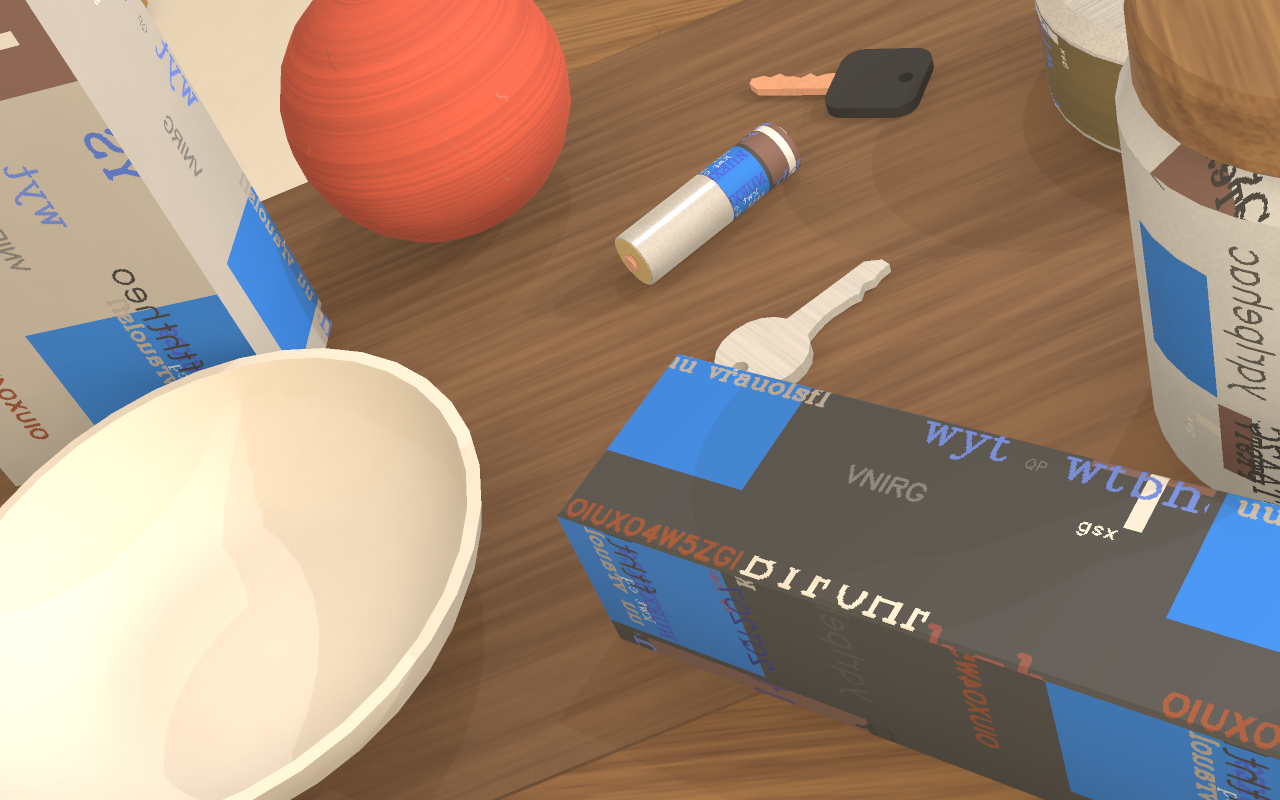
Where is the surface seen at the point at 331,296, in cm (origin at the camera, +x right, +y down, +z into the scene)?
(-8.2, -2.8, 44.4)

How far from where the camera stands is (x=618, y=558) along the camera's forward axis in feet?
1.004

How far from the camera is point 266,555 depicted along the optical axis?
37.7cm

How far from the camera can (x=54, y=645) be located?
367 mm

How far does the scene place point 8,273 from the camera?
0.374 meters

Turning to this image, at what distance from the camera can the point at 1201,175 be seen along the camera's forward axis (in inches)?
10.19

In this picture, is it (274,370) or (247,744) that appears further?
(274,370)

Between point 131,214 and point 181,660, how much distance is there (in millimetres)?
97

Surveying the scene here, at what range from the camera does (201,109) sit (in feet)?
1.265

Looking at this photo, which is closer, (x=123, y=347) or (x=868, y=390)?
(x=868, y=390)

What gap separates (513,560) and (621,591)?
0.158ft

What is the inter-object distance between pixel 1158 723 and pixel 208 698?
0.654ft

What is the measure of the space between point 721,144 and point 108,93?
16.1 cm

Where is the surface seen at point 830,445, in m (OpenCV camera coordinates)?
(0.034, 0.008, 0.298)

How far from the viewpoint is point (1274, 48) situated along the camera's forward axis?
248 millimetres

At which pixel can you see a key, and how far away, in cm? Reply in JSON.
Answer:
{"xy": [795, 333], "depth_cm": 37.5}

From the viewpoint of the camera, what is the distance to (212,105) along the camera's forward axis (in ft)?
7.996

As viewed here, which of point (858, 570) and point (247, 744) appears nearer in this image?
point (858, 570)
